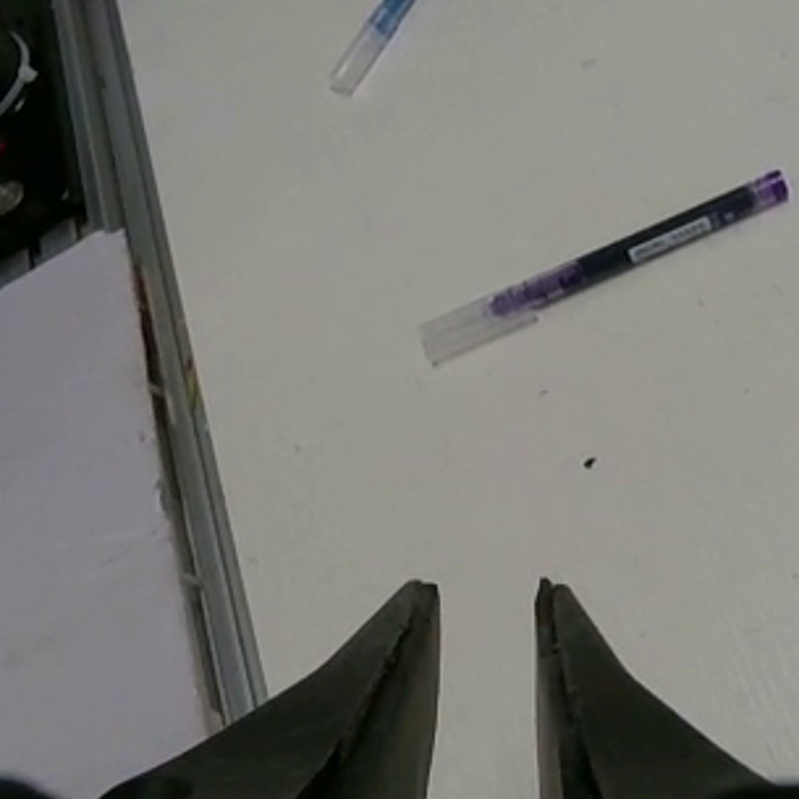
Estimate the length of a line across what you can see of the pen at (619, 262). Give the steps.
Actual size ≈ 14.2 cm
Edge pixels: (426, 346), (786, 190)
Size in pixels = √((786 - 426)² + (346 - 190)²) = 392 px
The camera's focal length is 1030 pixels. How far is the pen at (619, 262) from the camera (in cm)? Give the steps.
Distance from the camera = focal length × actual size / size in pixels = 1030 × 14.2 / 392 = 37.3 cm
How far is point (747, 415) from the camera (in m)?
0.335
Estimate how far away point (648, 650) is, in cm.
32.1
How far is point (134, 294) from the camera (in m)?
0.466
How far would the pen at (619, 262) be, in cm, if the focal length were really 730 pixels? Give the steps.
Distance from the camera = focal length × actual size / size in pixels = 730 × 14.2 / 392 = 26.4 cm
